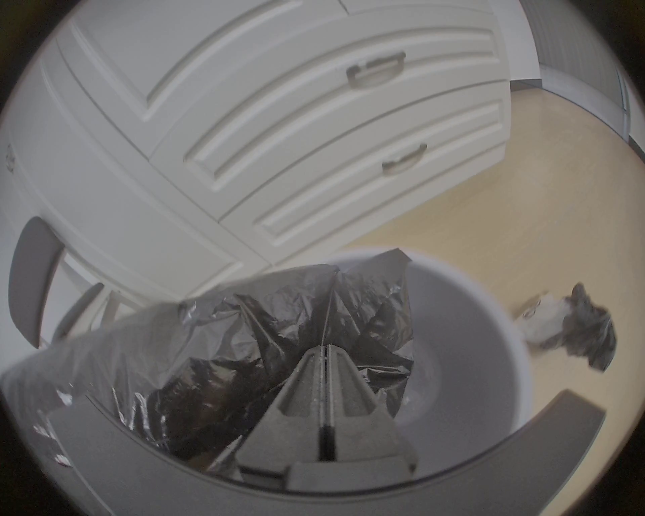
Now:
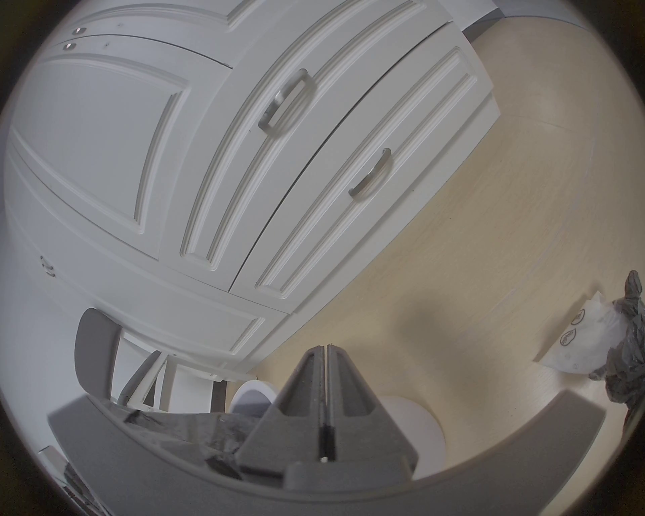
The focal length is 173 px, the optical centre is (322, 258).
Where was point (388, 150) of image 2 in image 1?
[424, 145]
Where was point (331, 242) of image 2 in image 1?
[345, 202]
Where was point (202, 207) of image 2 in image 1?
[242, 113]
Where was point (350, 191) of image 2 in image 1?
[383, 163]
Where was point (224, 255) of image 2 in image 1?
[236, 176]
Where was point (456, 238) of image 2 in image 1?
[446, 233]
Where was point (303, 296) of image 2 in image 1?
[294, 249]
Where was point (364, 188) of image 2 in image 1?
[394, 166]
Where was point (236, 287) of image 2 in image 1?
[230, 219]
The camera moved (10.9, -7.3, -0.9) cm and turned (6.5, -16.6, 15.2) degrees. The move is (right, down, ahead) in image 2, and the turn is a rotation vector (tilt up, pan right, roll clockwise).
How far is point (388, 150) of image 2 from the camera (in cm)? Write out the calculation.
Same point in image 1: (424, 145)
Lens distortion: too large to triangulate
Depth by eye ≈ 26.5 cm
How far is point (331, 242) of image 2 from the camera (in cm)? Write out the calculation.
Same point in image 1: (345, 202)
Lens distortion: small
Corrected for the turn = (345, 202) rotated by (-6.5, 16.6, -15.2) degrees = (383, 209)
Shift in x = 383 - 331 = 52 px
Pixels from centre = 383 - 322 = 61 px
Depth = (focal length * move right - pixels from centre * move ahead) / shift = (173 * 10.9 - 61 * (-0.9)) / 52 = (1885.7 - (-54.9)) / 52 = 1940.6 / 52 = 37.3 cm
